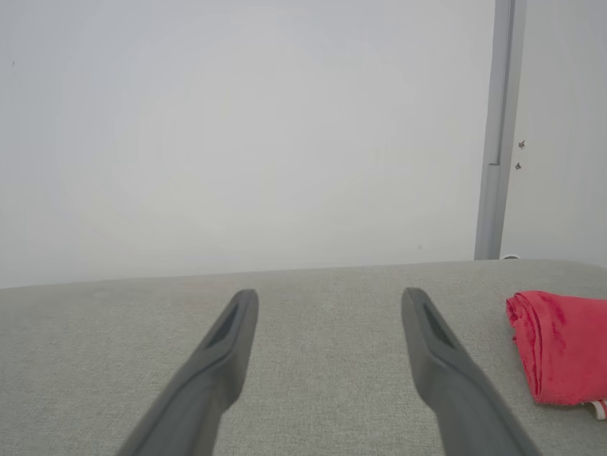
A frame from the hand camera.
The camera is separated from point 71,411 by 0.293 m.
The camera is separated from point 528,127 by 0.633 m.
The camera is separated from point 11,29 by 0.586 m.
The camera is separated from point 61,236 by 0.730 m.
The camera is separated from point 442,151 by 0.609 m.
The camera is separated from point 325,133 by 0.616 m.
